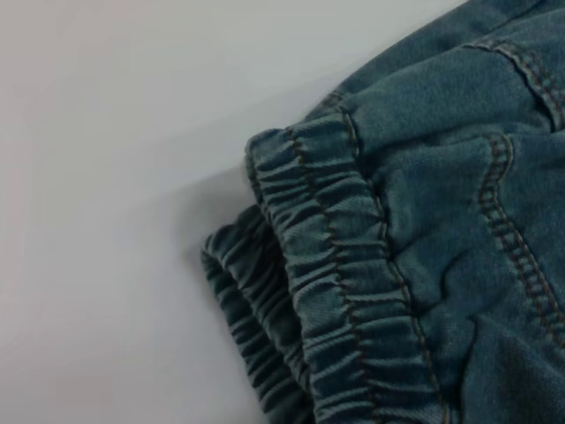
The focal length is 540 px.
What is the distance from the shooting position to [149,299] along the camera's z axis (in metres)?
0.207

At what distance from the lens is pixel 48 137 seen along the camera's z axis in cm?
23.8

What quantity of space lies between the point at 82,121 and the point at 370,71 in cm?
13.1

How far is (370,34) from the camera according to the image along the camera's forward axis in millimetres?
256

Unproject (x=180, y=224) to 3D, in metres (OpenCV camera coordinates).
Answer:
(-0.039, 0.004, 0.219)

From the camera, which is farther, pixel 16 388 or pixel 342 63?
pixel 342 63

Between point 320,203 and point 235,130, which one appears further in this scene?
point 235,130

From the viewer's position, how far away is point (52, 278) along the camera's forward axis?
212mm

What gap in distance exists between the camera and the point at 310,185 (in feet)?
0.626

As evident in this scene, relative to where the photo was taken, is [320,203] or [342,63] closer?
[320,203]

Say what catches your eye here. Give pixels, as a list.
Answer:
- waistband [335,301]

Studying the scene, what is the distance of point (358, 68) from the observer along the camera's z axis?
9.77 inches

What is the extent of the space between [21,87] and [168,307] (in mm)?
128

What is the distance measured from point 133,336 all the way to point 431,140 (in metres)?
0.134

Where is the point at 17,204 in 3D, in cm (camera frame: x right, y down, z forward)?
(-10.8, -0.4, 22.5)

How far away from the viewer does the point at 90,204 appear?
0.736 feet

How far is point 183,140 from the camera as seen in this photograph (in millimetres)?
235

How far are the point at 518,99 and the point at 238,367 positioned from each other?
0.149 metres
